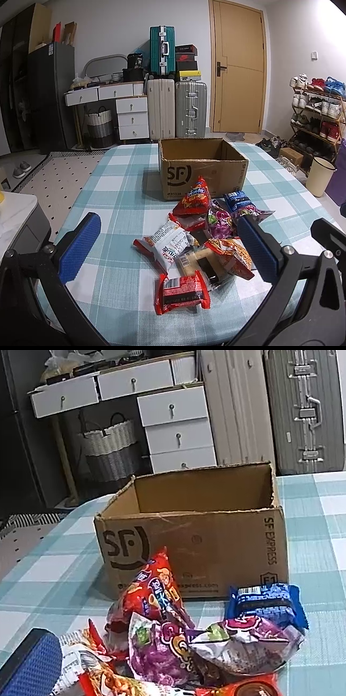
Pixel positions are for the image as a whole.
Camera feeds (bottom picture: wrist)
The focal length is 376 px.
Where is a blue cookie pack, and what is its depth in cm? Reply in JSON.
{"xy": [268, 606], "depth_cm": 33.5}
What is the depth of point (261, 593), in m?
0.354
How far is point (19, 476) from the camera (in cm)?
199.4
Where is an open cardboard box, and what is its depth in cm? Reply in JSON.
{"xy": [198, 536], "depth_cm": 36.3}
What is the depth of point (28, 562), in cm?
55.7
